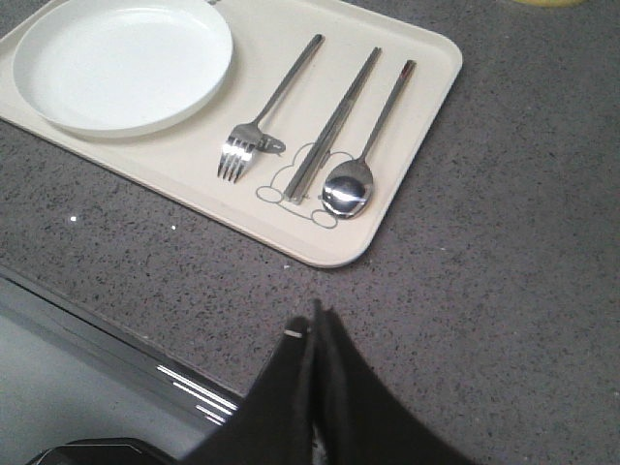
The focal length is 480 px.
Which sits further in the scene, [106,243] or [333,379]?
[106,243]

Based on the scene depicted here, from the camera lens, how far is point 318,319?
0.108 meters

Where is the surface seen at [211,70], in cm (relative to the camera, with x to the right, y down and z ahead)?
(-8.5, -13.4, 42.6)

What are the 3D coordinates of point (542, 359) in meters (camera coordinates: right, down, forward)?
(0.148, 0.087, 0.302)

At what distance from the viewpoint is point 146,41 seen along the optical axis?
44.8cm

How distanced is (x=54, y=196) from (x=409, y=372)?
0.930 ft

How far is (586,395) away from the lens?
0.957 ft

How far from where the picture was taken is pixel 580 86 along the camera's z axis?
43.2 centimetres

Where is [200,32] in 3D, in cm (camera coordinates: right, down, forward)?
(-10.1, -17.8, 45.2)

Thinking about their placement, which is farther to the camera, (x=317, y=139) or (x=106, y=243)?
(x=317, y=139)

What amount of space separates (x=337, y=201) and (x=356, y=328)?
0.097 m

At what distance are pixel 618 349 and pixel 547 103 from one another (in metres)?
0.217

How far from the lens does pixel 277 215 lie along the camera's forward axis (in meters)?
0.354

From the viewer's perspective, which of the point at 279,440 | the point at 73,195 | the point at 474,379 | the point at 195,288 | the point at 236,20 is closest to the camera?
the point at 279,440

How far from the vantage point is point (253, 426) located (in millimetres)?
70

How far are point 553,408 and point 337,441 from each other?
275mm

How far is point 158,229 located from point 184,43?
199 mm

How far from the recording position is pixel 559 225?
1.163 feet

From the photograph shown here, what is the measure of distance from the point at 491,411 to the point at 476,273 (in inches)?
3.54

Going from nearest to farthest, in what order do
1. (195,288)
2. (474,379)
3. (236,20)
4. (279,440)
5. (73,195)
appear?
(279,440) < (474,379) < (195,288) < (73,195) < (236,20)

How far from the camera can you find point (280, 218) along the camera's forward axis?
35.2 cm

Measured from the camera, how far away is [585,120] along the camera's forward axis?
1.346 feet
